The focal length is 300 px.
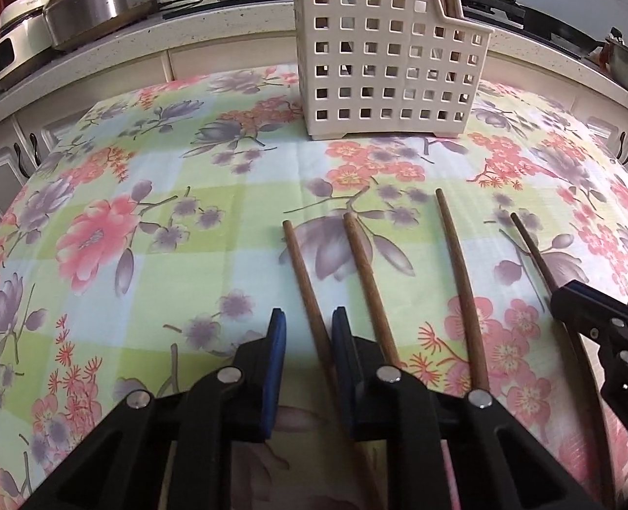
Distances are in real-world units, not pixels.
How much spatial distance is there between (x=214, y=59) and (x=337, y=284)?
37.2 cm

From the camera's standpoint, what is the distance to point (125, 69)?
1.045 feet

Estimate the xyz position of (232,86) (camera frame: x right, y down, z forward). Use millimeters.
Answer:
(-98, -202, 314)

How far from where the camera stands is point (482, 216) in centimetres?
17.5

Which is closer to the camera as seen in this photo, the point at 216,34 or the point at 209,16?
the point at 209,16

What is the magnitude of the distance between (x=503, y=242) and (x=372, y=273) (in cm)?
9.1

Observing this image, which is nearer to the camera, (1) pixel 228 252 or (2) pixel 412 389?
(2) pixel 412 389

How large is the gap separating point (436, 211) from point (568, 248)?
10.9cm

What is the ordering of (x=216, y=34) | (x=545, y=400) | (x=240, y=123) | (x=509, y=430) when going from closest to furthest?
1. (x=509, y=430)
2. (x=545, y=400)
3. (x=240, y=123)
4. (x=216, y=34)

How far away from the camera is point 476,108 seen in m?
0.284

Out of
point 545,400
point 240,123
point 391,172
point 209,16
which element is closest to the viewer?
point 545,400

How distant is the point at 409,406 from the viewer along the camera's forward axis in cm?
6.5

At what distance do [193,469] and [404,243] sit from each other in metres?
0.147

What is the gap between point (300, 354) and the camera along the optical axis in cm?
12.5

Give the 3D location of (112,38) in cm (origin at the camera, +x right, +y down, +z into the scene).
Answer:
(-31.8, -33.8, 30.0)

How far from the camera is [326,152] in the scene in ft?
0.708

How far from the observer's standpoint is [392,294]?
14.3 cm

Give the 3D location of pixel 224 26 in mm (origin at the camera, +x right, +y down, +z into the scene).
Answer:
(-112, -287, 287)

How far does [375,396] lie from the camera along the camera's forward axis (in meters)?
0.073

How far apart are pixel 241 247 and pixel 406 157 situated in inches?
5.48

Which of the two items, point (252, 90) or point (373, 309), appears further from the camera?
point (252, 90)

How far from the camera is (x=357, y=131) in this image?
221 millimetres

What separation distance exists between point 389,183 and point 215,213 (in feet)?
0.374
